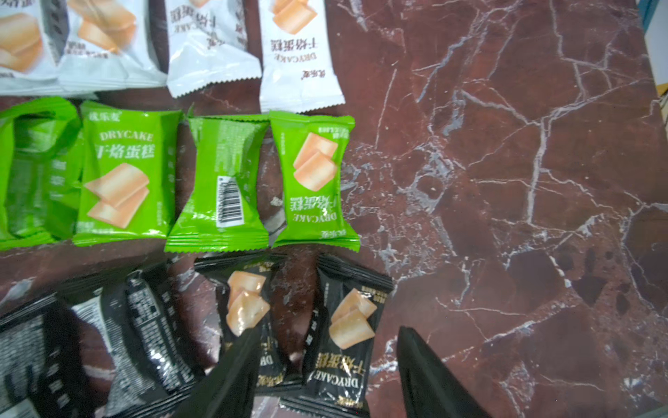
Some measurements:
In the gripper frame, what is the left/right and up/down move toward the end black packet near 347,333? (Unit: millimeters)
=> Move the gripper 11 millimeters right and 40 millimeters down.
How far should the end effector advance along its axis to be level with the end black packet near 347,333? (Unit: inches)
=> Approx. 1.3 inches.
